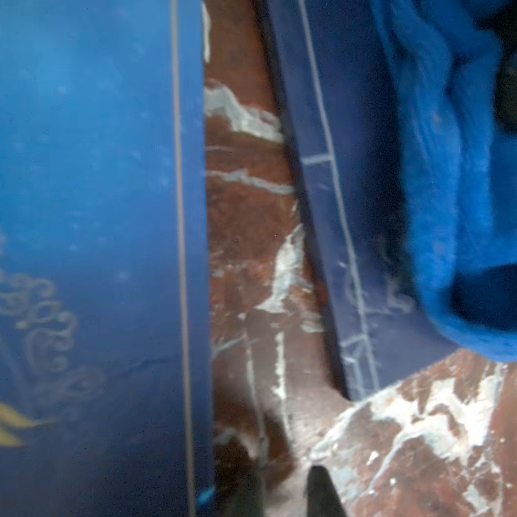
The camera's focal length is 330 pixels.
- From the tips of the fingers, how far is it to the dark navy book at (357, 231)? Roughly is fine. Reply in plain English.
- Distance from the fingertips to the dark navy book at (357, 231): 3 inches.
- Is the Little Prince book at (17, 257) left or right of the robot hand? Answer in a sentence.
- The side of the gripper that the Little Prince book at (17, 257) is on is the left.
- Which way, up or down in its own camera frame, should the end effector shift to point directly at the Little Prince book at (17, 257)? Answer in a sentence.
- In image space, the end effector points at the Little Prince book at (17, 257) after moving up.
